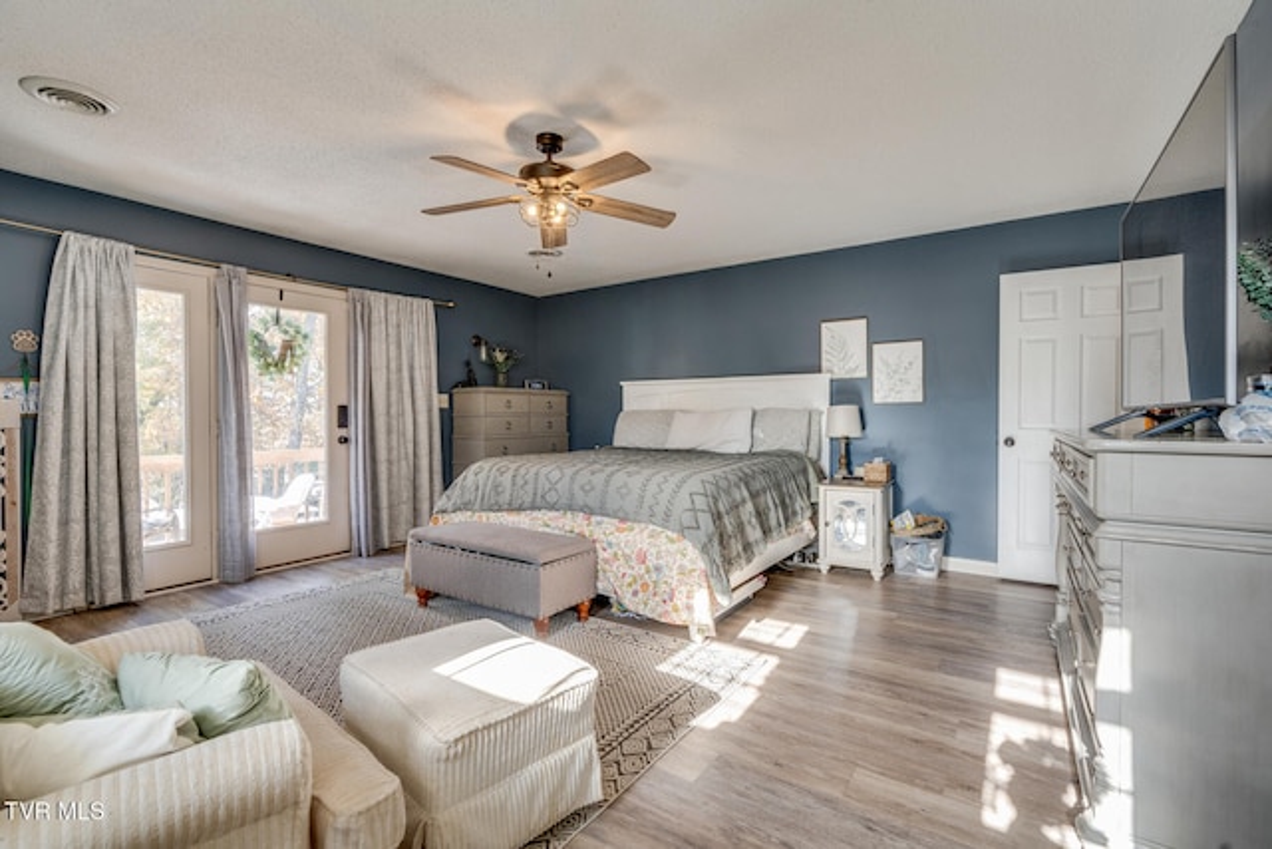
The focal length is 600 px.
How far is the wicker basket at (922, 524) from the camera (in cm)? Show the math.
Opposite edges: (890, 523), (948, 526)
True span: about 39.1 cm
Span in the image = sqrt((948 - 890)^2 + (526 - 523)^2) = 58 px
Distance from the camera = focal length * true span / span in the image = 600 * 39.1 / 58 = 404.5 cm
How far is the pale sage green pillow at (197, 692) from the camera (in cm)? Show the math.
Opposite edges: (118, 691), (285, 703)
True span: about 31.4 cm
Span in the image = sqrt((285 - 118)^2 + (703 - 691)^2) = 167 px
Distance from the camera = focal length * true span / span in the image = 600 * 31.4 / 167 = 112.8 cm
